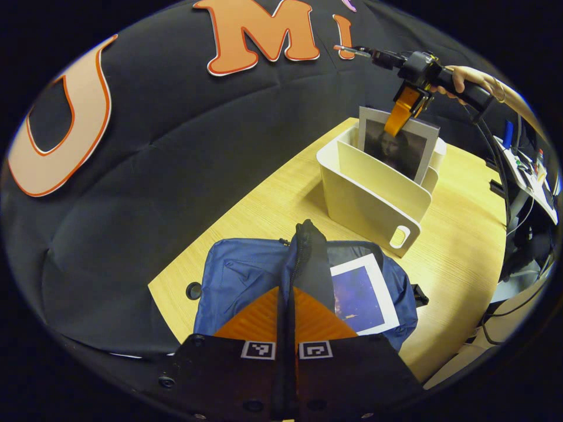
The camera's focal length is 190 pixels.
Query: Could you estimate how far the wooden table at (x=268, y=199) is from the camera in m? Just the number.
Result: 0.53
Query: The portrait-covered book at (x=403, y=152) — depth in m? Just the number.
Result: 0.29
Query: Say whether the blue-covered book at (x=362, y=292) is located less than 0.5 m from the camera that shot this. Yes or no?
Result: Yes
